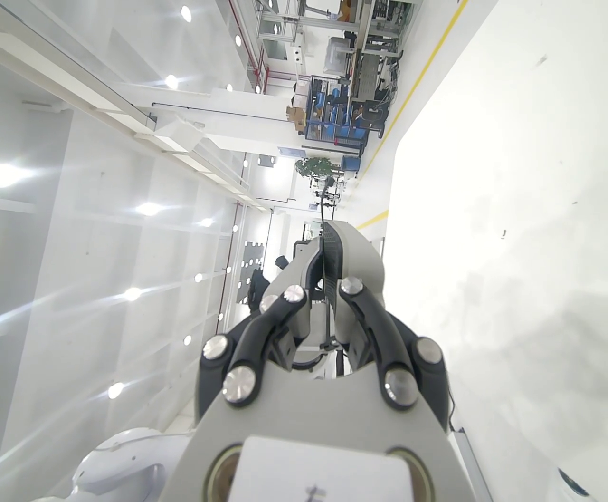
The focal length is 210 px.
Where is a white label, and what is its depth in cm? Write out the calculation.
Pixel: (275, 469)
Opposite edges: (237, 468), (408, 468)
Apparent span = 408 − 237 = 171 px
True span ≈ 4.0 cm
Depth = focal length × true span ÷ apparent span = 210 × 4.0 ÷ 171 = 4.9 cm
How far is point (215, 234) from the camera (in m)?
6.504
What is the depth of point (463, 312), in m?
0.312
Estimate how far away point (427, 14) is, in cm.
291.9
